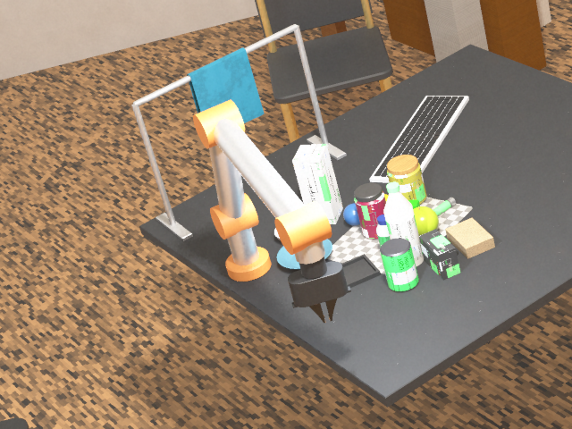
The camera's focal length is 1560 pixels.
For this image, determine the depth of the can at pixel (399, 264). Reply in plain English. From the viewpoint of this photo, the can at pixel (399, 264) is 364 cm away.
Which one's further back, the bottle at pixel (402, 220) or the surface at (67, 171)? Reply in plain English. Between the bottle at pixel (402, 220) and the surface at (67, 171), the greater distance from the camera belongs to the surface at (67, 171).
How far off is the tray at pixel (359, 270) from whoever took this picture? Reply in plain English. From the lens, the tray at pixel (359, 270) is about 380 cm away.
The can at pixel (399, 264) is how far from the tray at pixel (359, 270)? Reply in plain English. The distance from the tray at pixel (359, 270) to the can at pixel (399, 264) is 18 cm.
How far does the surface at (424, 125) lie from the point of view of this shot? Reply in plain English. The camera depth at the surface at (424, 125) is 430 cm.
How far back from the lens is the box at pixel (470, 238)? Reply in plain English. Relative to the camera, the box at pixel (470, 238) sits at a depth of 376 cm.
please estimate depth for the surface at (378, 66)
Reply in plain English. The surface at (378, 66) is at a depth of 562 cm.
